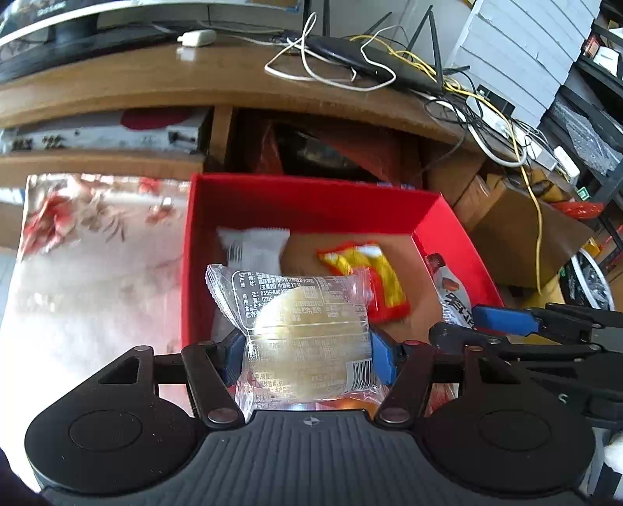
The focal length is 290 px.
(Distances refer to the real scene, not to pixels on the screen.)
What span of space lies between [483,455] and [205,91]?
0.308 metres

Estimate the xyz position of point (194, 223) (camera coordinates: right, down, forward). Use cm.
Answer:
(-9.2, -3.1, 21.6)

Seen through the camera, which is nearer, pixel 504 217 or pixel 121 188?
pixel 121 188

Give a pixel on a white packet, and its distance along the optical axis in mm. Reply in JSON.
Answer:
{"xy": [253, 249], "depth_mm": 256}

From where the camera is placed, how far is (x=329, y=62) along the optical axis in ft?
1.189

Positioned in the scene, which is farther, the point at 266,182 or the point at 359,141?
the point at 359,141

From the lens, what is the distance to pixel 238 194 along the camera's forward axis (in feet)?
0.866

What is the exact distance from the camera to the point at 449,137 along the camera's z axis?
33.3 cm

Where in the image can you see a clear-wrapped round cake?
(304, 331)

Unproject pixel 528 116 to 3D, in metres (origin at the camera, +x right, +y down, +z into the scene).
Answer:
(0.662, -0.445, 0.615)

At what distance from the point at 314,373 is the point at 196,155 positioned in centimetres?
26.1

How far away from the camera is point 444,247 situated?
326 millimetres

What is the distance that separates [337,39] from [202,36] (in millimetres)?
237

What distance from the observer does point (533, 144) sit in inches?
18.06

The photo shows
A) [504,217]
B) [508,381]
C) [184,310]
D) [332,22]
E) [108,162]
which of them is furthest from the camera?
[332,22]

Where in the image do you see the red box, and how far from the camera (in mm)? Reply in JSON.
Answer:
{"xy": [312, 202], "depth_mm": 294}

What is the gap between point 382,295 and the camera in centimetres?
27.4

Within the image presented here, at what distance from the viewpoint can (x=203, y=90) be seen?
0.228m

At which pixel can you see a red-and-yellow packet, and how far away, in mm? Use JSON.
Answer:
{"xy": [388, 283], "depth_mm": 281}

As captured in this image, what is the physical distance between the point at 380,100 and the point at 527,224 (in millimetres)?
350

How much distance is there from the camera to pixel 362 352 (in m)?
0.130
